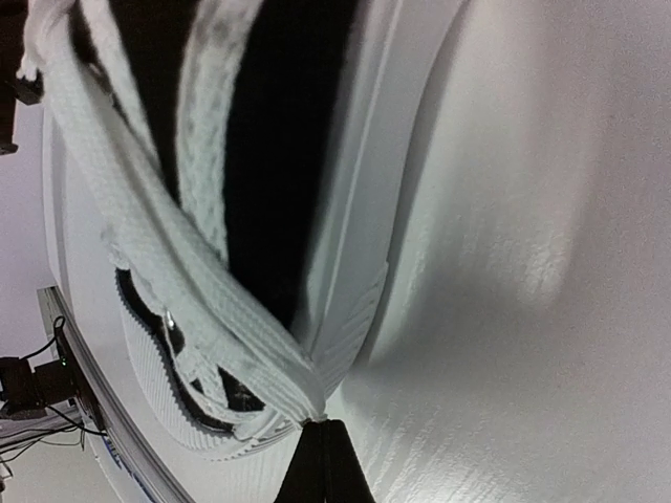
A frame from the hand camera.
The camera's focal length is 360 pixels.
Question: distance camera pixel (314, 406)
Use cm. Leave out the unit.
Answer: 7.5

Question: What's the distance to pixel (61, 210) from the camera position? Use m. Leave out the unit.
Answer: 0.358

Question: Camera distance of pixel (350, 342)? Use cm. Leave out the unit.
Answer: 8.8

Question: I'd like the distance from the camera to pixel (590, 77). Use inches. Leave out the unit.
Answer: 2.0

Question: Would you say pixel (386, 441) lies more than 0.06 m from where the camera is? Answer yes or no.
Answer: yes

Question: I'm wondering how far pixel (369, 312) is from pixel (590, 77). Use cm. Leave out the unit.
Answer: 7.3

